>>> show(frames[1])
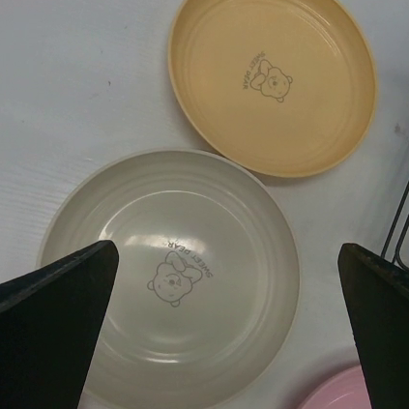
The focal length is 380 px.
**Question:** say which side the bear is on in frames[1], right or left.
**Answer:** right

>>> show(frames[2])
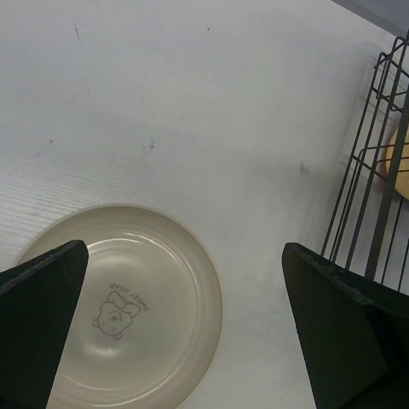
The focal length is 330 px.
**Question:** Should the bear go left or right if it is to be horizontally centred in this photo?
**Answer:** right

